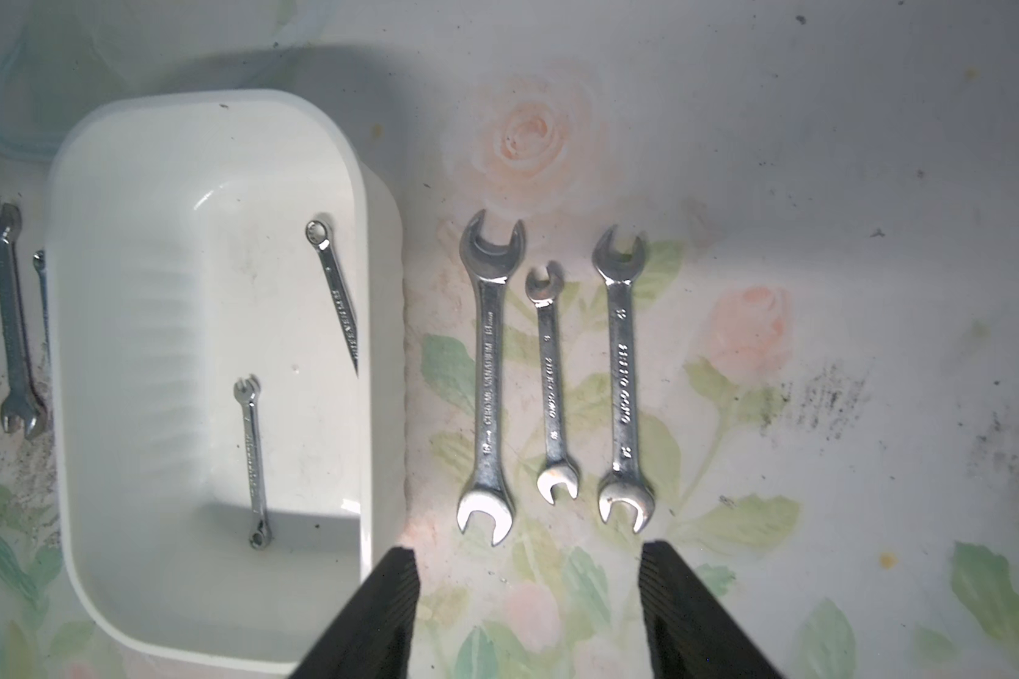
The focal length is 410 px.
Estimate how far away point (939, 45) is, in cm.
20.0
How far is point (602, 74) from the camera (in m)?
0.22
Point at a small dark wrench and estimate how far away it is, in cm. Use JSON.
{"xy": [318, 234], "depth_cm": 24.8}
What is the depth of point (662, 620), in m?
0.08
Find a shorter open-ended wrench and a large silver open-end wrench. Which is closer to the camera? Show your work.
Shorter open-ended wrench: pixel (249, 384), depth ~ 25.3 cm
Large silver open-end wrench: pixel (619, 268), depth ~ 22.1 cm
Depths: 22.1 < 25.3
Closer: large silver open-end wrench
